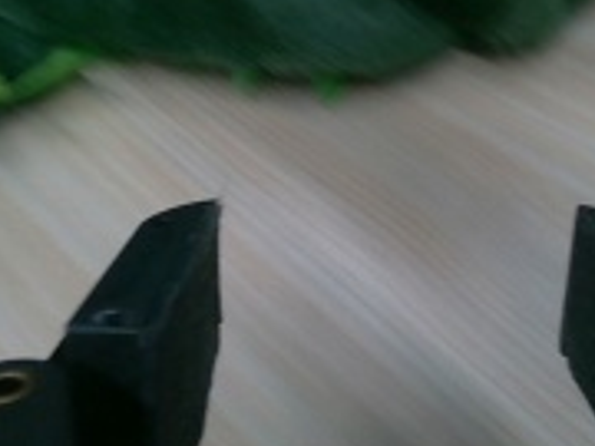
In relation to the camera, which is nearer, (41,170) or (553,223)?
(553,223)

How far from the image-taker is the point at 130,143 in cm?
17.2

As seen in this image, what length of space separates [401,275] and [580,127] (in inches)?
2.14

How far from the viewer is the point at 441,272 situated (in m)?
0.15

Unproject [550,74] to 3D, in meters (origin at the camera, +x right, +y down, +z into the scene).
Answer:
(0.060, -0.035, 0.166)

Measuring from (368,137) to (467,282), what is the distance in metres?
0.04

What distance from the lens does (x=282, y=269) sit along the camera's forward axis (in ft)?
0.50

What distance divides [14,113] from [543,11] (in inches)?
5.17

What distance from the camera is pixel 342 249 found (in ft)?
0.50

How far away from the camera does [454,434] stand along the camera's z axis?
131 millimetres

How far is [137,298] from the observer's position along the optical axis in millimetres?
72

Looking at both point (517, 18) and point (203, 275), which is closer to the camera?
point (203, 275)

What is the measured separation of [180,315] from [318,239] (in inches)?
3.17

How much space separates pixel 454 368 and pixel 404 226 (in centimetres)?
3.2

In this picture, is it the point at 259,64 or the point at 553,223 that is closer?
the point at 553,223

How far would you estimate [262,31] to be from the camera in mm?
165

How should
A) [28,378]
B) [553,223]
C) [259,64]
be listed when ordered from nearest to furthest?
[28,378] → [553,223] → [259,64]

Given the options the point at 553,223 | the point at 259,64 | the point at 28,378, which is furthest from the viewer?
the point at 259,64

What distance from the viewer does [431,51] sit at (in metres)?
0.17

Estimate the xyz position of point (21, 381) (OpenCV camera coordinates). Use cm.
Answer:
(-2.5, 1.4, 6.6)

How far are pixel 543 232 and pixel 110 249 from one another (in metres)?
0.09

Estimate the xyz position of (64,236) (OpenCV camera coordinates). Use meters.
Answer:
(-0.052, 0.003, 0.162)

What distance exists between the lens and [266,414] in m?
0.14
